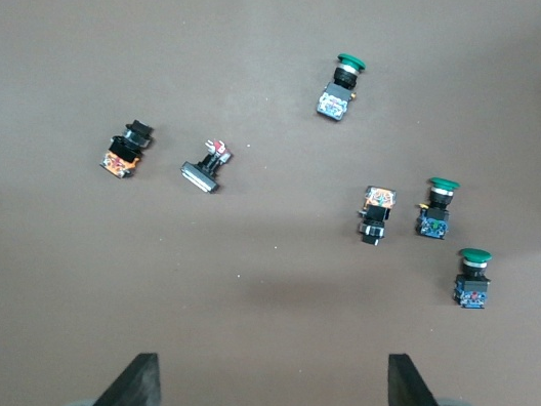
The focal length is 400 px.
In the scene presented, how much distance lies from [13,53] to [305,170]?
1.373 feet

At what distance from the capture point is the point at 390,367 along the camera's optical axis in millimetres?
145

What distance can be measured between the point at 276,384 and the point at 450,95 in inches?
18.81

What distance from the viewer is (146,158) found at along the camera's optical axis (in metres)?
0.556

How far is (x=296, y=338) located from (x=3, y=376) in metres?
0.450

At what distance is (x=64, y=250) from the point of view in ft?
1.902

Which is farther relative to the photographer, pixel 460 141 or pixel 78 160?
pixel 78 160

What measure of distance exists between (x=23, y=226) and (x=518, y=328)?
0.728 metres

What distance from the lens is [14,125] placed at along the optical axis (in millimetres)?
563

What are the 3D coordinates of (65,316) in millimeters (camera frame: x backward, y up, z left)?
(-591, -167, 302)

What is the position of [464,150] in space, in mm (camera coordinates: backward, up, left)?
(-522, 71, -262)

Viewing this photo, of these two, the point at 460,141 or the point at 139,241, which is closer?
the point at 460,141

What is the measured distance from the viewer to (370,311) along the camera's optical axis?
0.557 metres

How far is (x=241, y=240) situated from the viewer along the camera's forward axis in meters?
0.559

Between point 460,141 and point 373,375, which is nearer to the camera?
point 460,141

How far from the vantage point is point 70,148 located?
56.2cm

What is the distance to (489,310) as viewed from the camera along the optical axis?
544mm

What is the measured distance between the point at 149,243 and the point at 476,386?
524 mm

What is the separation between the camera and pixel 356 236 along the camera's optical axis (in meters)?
0.546

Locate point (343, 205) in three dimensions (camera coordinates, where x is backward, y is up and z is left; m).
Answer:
(-0.543, -0.004, -0.101)

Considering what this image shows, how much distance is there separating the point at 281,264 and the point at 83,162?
0.307 meters
